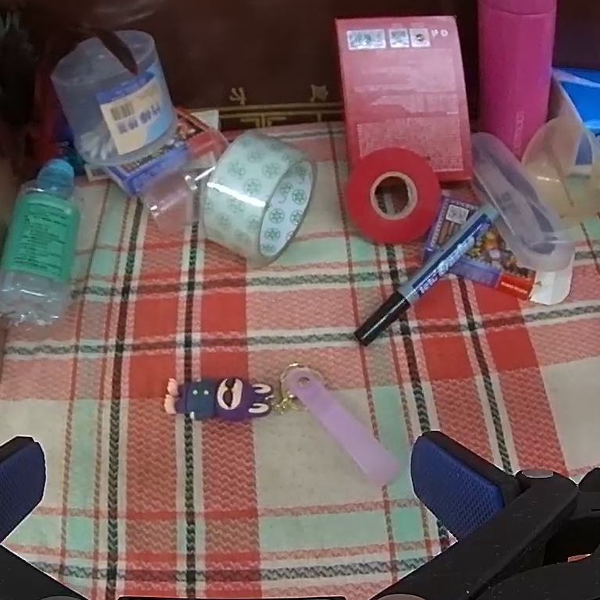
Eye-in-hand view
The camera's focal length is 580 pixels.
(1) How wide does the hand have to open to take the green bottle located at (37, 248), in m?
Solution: I'd say 0.053 metres.
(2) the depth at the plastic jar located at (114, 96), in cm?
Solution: Somewhere near 41.5 centimetres.
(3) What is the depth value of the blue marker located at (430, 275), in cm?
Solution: 38.7 centimetres from the camera.
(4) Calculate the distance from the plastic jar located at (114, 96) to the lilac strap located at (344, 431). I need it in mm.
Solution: That's roughly 291 millimetres.
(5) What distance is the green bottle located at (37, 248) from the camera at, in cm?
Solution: 39.7 centimetres or so.
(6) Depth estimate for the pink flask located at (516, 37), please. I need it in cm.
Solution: The camera is 37.0 centimetres from the pink flask located at (516, 37).
